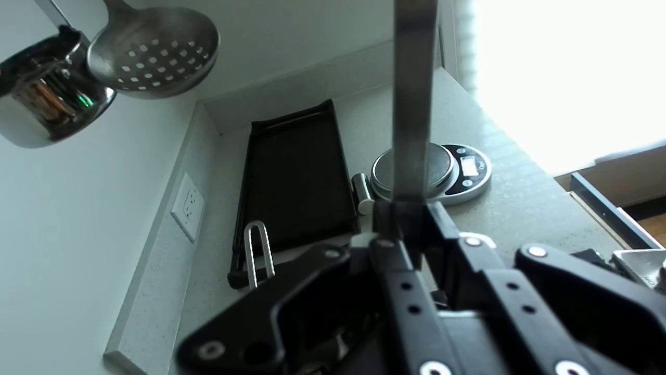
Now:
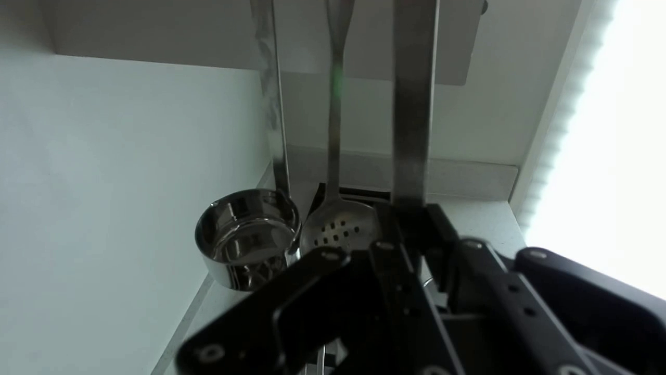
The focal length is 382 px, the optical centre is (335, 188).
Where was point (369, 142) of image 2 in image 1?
[284, 62]
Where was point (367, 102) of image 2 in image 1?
[261, 19]
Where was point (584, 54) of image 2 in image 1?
out of view
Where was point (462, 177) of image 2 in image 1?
[389, 60]
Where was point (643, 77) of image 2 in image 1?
out of view
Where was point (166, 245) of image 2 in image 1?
[69, 206]
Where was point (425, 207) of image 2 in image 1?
on the gripper
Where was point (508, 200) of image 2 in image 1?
[442, 66]
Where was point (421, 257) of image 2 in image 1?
on the gripper
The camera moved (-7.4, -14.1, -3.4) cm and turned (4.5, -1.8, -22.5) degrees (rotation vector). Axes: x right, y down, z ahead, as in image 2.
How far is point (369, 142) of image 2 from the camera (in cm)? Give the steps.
In image 1: (284, 62)
Lens distortion: small
With the camera's turn undone = (284, 62) rotated by (-4.5, 1.8, 22.5) degrees = (342, 87)
Disparity in y = 87 - 142 = -55 px
Pixels from centre = 87 - 188 = -101 px
Depth = (focal length * move down - pixels from centre * move ahead) / disparity = (382 * (-14.1) - (-101) * (-3.4)) / (-55) = (-5386.2 - 343.4) / (-55) = -5729.6 / (-55) = 104.2 cm
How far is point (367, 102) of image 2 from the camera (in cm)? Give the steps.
In image 1: (261, 19)
Lens distortion: small
With the camera's turn undone = (261, 19) rotated by (-4.5, 1.8, 22.5) degrees = (337, 41)
Disparity in y = 41 - 102 = -61 px
Pixels from centre = 41 - 188 = -147 px
Depth = (focal length * move down - pixels from centre * move ahead) / disparity = (382 * (-14.1) - (-147) * (-3.4)) / (-61) = (-5386.2 - 499.8) / (-61) = -5886 / (-61) = 96.5 cm
